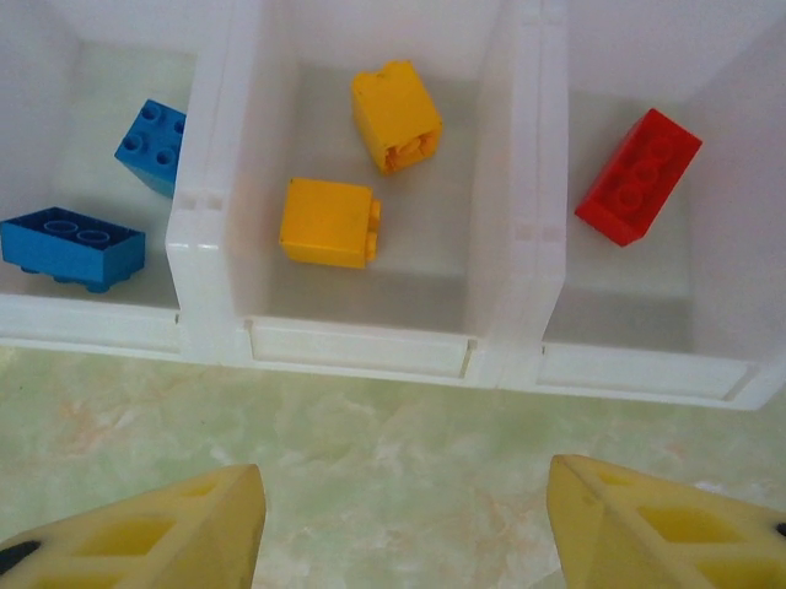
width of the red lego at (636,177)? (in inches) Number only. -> 1.4
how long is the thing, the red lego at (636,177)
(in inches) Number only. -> 2.6
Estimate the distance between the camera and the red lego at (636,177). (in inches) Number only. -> 9.4
